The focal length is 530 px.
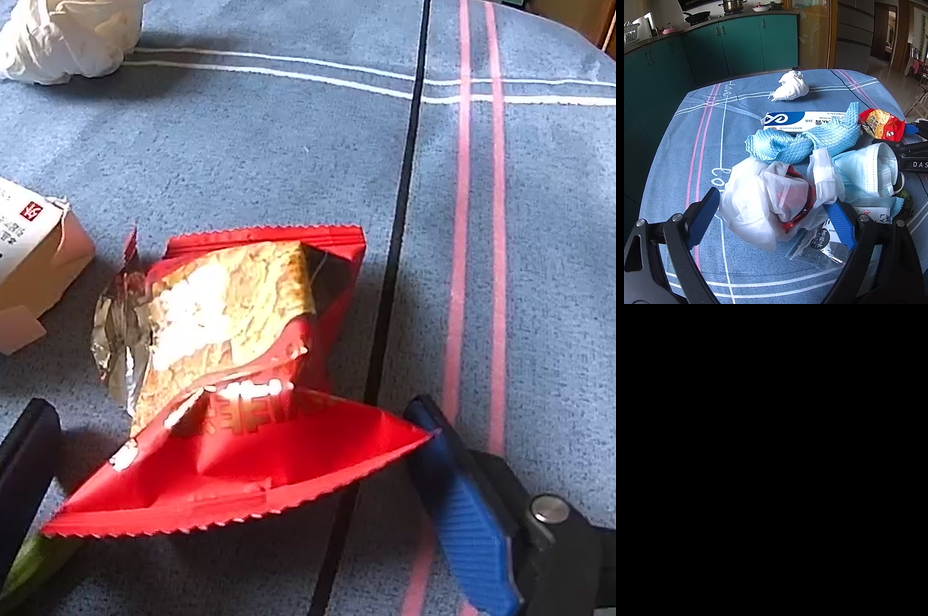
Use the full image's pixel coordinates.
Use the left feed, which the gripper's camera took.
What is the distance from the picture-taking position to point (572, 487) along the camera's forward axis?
11.9 cm

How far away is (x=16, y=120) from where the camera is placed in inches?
7.33

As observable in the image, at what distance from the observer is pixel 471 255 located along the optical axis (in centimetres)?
15.9

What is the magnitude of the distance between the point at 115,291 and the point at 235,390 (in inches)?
2.02

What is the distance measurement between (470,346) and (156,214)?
4.02 inches

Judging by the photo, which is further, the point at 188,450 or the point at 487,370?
the point at 487,370

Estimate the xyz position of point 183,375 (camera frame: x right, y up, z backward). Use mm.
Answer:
(-26, -14, -107)

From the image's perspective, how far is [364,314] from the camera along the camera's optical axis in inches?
5.69

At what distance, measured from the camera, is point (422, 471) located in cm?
10.7

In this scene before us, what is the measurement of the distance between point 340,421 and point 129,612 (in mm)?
63

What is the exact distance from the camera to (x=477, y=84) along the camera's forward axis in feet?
0.679

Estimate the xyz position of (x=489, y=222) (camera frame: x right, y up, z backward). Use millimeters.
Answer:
(62, 28, -168)

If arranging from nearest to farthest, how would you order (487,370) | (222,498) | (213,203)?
(222,498), (487,370), (213,203)

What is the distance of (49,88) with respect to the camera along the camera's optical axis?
0.199 meters

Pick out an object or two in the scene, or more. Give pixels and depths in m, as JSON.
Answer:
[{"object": "torn red snack wrapper", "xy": [243, 363], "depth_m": 0.100}, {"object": "crumpled white tissue", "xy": [73, 27], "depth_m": 0.168}, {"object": "medicine box", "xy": [21, 236], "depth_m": 0.118}]

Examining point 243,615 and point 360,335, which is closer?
point 243,615

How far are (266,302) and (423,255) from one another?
6.8 centimetres

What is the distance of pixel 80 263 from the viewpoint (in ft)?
0.451
